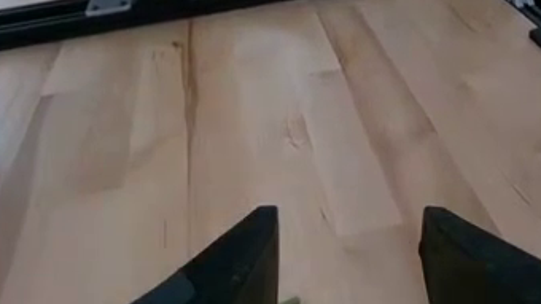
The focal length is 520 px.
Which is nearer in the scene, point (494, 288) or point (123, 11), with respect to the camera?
point (494, 288)

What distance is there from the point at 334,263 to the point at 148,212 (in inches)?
5.28

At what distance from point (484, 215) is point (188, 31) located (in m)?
0.377

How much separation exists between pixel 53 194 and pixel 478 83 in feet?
1.114

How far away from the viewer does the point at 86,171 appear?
1.318ft

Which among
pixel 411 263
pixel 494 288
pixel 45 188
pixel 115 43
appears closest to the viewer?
pixel 494 288

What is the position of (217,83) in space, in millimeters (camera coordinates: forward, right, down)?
(471, -47, -62)

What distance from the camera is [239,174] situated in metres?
0.371

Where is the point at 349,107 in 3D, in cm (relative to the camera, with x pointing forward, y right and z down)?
(41.2, 6.4, -3.6)

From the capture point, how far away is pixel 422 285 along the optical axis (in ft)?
0.905

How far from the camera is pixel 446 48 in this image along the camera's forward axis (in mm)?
460

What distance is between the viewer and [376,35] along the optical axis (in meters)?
0.497

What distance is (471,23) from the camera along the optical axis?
48.9 cm

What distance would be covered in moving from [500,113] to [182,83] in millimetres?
276

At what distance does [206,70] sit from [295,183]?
0.610 ft

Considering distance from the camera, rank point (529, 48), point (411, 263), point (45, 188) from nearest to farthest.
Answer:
point (411, 263), point (45, 188), point (529, 48)

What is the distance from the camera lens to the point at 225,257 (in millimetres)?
81

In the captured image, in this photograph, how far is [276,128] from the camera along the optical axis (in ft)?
1.332

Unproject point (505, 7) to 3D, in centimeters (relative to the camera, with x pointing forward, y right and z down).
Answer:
(50.6, 24.0, -14.8)

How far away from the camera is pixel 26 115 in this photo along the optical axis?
47.7 cm

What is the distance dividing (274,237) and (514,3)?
50.8 centimetres

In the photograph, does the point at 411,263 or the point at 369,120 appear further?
the point at 369,120

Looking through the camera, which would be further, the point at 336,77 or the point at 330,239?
the point at 336,77
